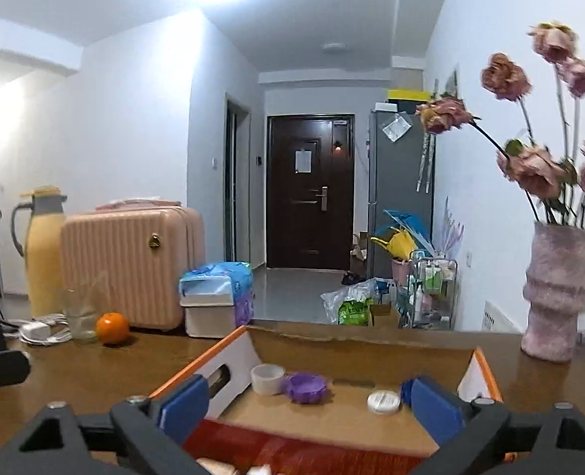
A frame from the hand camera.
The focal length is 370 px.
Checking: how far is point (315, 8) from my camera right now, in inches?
111.6 inches
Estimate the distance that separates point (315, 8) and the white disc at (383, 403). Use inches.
130.9 inches
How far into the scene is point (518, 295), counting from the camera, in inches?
44.6 inches
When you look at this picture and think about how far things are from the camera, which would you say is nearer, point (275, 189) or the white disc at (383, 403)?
the white disc at (383, 403)
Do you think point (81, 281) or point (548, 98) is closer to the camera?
point (81, 281)
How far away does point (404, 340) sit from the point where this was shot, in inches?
25.3 inches
